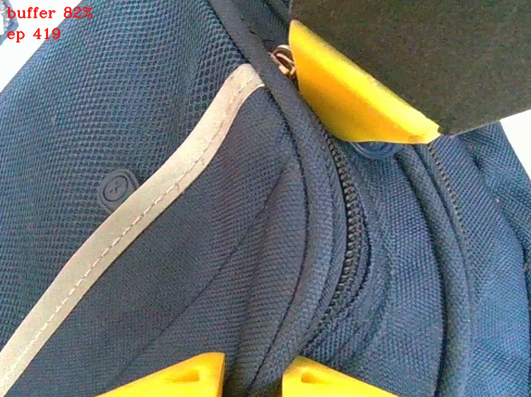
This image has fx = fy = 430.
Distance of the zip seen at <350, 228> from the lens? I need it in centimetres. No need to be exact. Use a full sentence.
The depth of the zip seen at <350, 228> is 9 cm.
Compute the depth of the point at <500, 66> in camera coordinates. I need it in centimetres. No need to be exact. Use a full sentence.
From where the picture was taken, the point at <500, 66> is about 6 cm away.
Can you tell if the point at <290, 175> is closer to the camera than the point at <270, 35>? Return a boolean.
True
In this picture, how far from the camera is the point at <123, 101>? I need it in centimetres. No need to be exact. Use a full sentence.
The picture puts the point at <123, 101> at a depth of 13 cm.
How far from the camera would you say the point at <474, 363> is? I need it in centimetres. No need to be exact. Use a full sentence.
The camera sees the point at <474, 363> at a depth of 11 cm.
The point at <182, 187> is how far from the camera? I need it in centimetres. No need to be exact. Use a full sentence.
The camera sees the point at <182, 187> at a depth of 11 cm.
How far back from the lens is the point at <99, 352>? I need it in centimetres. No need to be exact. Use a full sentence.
The point at <99, 352> has a depth from the camera of 11 cm.
